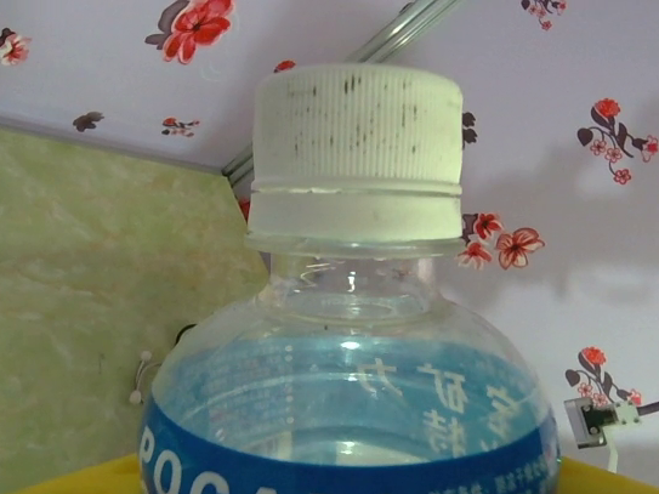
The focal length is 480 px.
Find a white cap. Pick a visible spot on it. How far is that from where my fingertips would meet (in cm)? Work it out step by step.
Where the fingertips would meet: at (341, 440), depth ≈ 9.5 cm
White cap: at (358, 146), depth ≈ 7.3 cm
Ahead = object depth - fingertip depth = 7.3 - 9.5 = -2.2 cm
Right of the fingertips ≈ 0.2 cm
Down from the fingertips ≈ -5.2 cm
Distance = √(ahead² + right² + down²) = √((-2.2)² + 0.2² + (-5.2)²) = 5.6 cm
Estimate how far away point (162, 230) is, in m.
0.684
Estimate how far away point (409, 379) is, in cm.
6.7
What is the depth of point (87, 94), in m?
0.593
